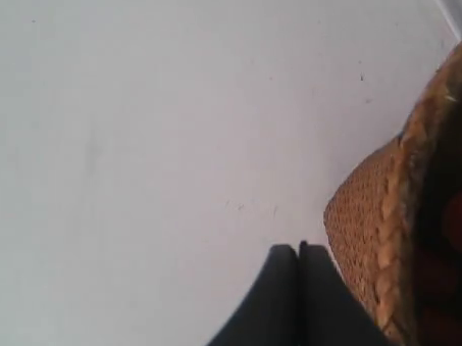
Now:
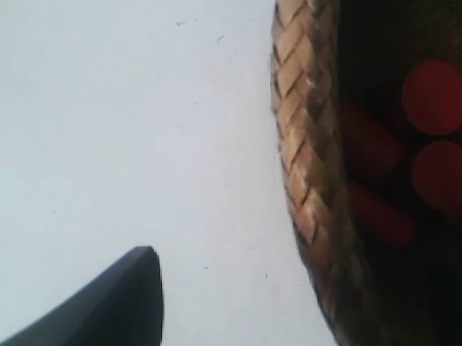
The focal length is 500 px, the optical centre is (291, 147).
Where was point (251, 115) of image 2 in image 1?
hidden
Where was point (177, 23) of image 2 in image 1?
[241, 208]
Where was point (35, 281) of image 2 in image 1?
out of view
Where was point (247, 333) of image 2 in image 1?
out of view
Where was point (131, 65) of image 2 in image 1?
[212, 256]
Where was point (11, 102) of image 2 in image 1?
[125, 316]
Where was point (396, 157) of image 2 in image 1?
[452, 281]
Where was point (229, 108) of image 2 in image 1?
hidden
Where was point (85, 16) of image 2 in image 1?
[167, 226]
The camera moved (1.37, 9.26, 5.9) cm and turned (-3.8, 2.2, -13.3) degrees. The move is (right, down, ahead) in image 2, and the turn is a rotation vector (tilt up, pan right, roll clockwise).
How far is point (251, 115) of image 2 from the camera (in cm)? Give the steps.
Same point in image 1: hidden, so can't triangulate
Estimated depth ≈ 34.3 cm
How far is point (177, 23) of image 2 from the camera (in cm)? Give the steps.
Same point in image 1: (241, 208)
Lens distortion: small
With the camera's turn undone = (241, 208) rotated by (3.8, -2.2, 13.3) degrees = (213, 160)
Disparity in y = 160 − 23 = 137 px
Pixels from centre = 160 − 147 = 13 px
Depth = (focal length × move down − pixels from centre × move ahead) ÷ disparity = (500 × 9.26 − 13 × 5.9) ÷ 137 = (4630 − 76.7) ÷ 137 = 4553.3 ÷ 137 = 33.2 cm
